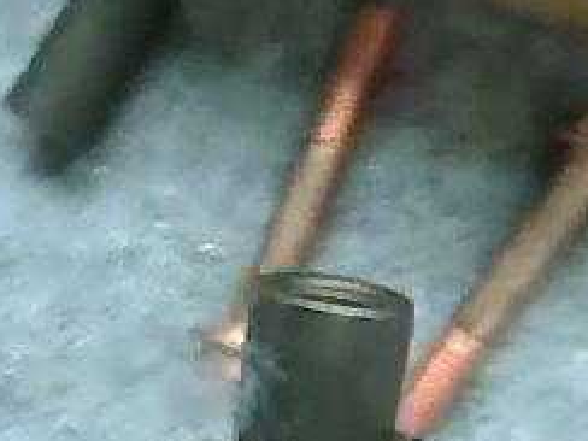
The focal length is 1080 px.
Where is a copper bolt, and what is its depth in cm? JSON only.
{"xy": [367, 49], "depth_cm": 19.9}
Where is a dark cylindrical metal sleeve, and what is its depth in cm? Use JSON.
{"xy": [324, 360], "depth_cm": 10.8}
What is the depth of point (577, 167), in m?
0.188
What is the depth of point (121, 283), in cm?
21.1
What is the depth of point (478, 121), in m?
0.200
